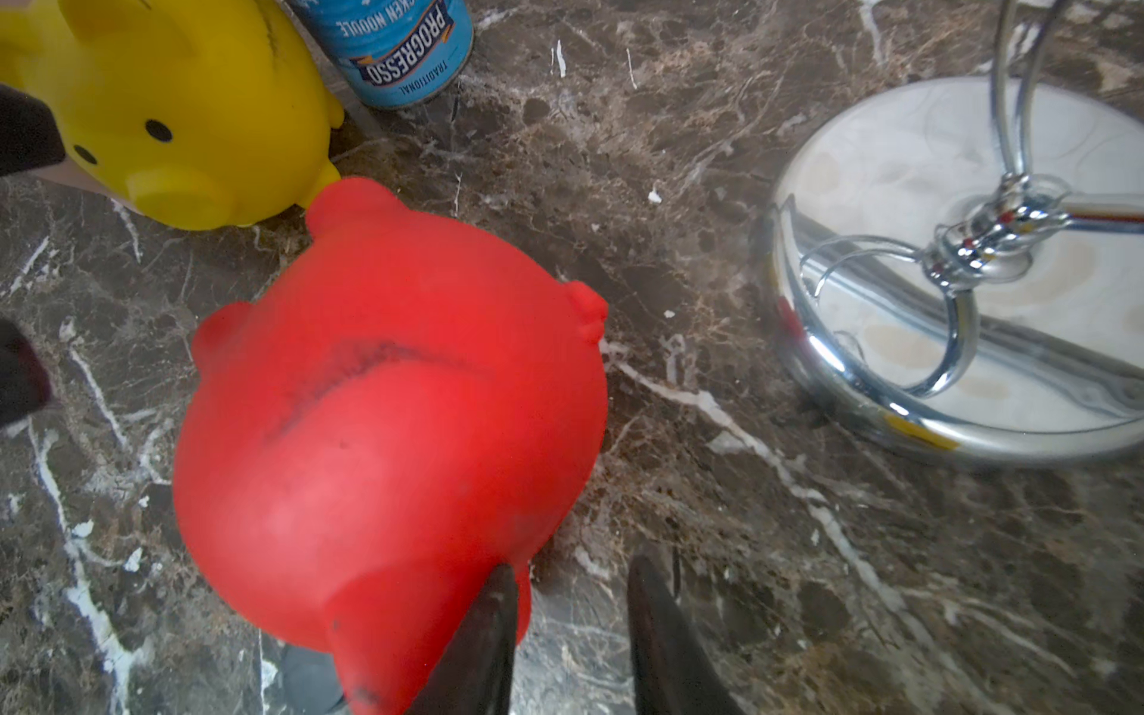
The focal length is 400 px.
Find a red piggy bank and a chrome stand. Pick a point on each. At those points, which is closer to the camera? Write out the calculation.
Red piggy bank: at (391, 438), depth ≈ 7.8 cm
Chrome stand: at (975, 356), depth ≈ 13.3 cm
Compare the depths: 7.8 < 13.3
Answer: red piggy bank
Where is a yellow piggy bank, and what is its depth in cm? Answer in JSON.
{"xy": [192, 105], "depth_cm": 15.8}
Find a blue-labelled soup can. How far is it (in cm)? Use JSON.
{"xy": [399, 46], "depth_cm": 20.9}
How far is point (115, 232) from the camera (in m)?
0.26
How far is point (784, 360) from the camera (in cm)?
16.0
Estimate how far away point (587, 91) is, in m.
0.22
